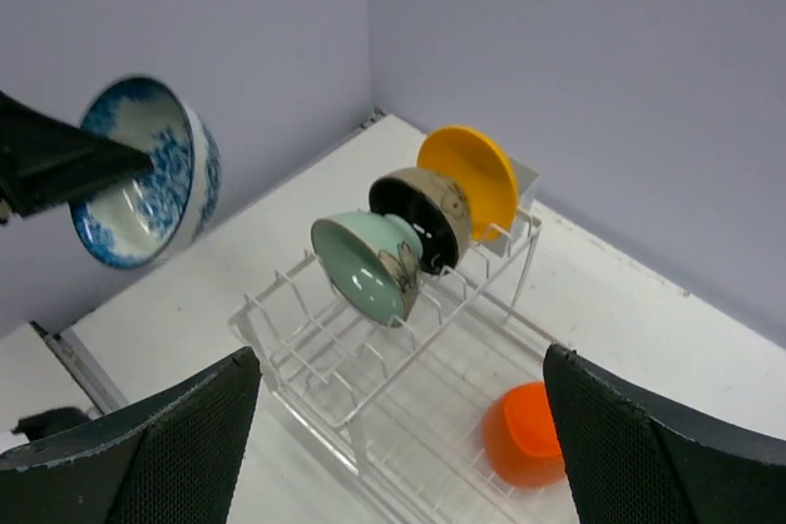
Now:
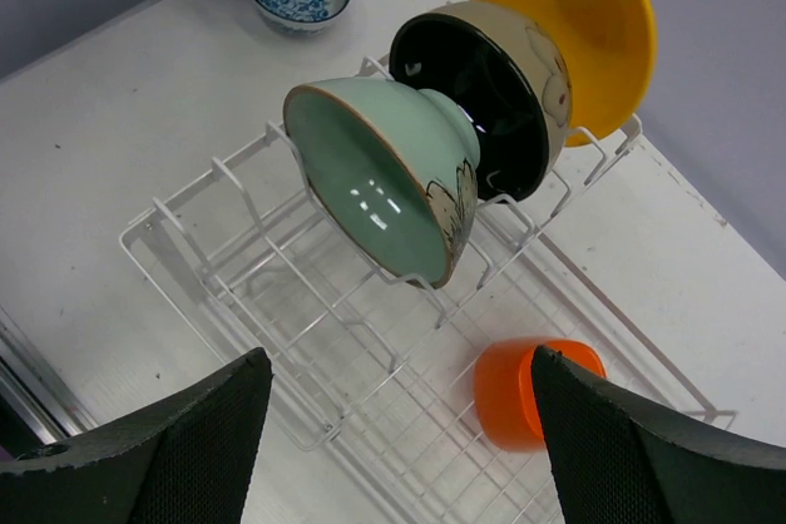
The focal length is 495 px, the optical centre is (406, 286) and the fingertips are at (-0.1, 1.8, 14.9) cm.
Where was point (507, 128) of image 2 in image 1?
[442, 231]
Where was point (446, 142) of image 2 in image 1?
[391, 234]
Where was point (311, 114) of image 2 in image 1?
[324, 236]
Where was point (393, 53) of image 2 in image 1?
[369, 201]
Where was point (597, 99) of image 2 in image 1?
[498, 207]
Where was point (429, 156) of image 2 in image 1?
[381, 240]
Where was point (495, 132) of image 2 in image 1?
[437, 235]
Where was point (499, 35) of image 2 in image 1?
[410, 178]
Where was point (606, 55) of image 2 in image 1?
[495, 182]
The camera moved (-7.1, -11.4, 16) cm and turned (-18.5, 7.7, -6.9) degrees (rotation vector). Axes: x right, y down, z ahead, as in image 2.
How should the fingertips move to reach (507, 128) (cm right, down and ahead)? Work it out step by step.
Same point in image 1: (442, 231)
Lens distortion: small
Without the rotation = (442, 231) rotated by (18.5, -7.7, 6.9) degrees = (392, 58)
Parallax in x = 392 - 507 = -115 px
Pixels from centre = 392 - 406 = -14 px
Depth = (focal length * move right - pixels from centre * move ahead) / parallax = (495 * (-7.1) - (-14) * 16) / (-115) = (-3514.5 - (-224)) / (-115) = -3290.5 / (-115) = 28.6 cm
Right of the camera = (x - centre x) * depth / focal length = (507 - 406) * 28.6 / 495 = 5.8 cm
Down from the camera = (y - centre y) * depth / focal length = (128 - 286) * 28.6 / 495 = -9.1 cm
Offset = (right, down, depth) - fingertips = (5.8, -9.1, 28.6) - (-0.1, 1.8, 14.9) = (5.9, -10.9, 13.7) cm
Between the fingers? no
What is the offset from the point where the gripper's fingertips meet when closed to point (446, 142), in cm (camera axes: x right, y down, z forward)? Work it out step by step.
Same point in image 1: (391, 234)
Lens distortion: small
Without the rotation = (391, 234) rotated by (18.5, -7.7, 6.9) degrees = (336, 53)
Parallax in x = 336 - 446 = -110 px
Pixels from centre = 336 - 406 = -70 px
Depth = (focal length * move right - pixels from centre * move ahead) / parallax = (495 * (-7.1) - (-70) * 16) / (-110) = (-3514.5 - (-1120)) / (-110) = -2394.5 / (-110) = 21.8 cm
Right of the camera = (x - centre x) * depth / focal length = (446 - 406) * 21.8 / 495 = 1.8 cm
Down from the camera = (y - centre y) * depth / focal length = (142 - 286) * 21.8 / 495 = -6.3 cm
Offset = (right, down, depth) - fingertips = (1.8, -6.3, 21.8) - (-0.1, 1.8, 14.9) = (1.9, -8.1, 6.9) cm
Between the fingers? no
